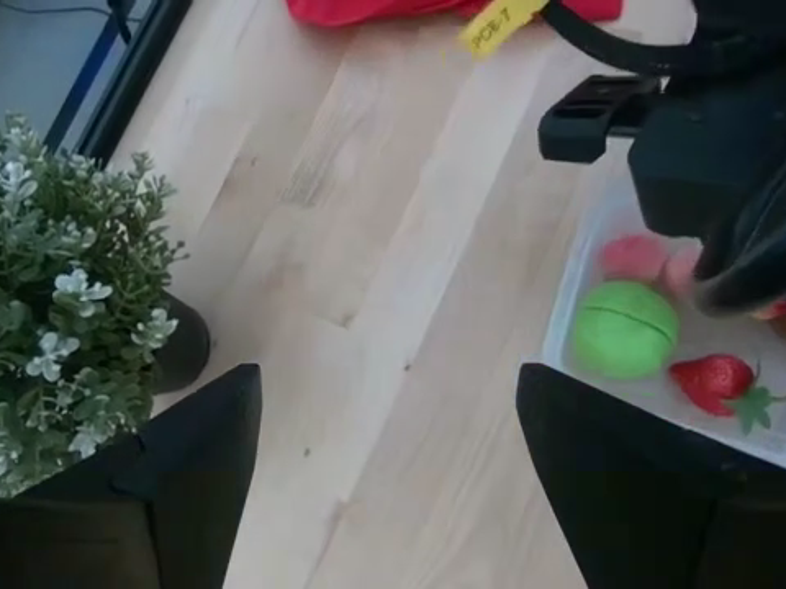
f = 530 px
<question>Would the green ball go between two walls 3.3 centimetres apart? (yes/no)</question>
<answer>No.</answer>
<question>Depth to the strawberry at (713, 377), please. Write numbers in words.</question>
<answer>Twenty-six centimetres.</answer>
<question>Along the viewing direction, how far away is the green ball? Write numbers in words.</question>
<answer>Twenty-seven centimetres.</answer>
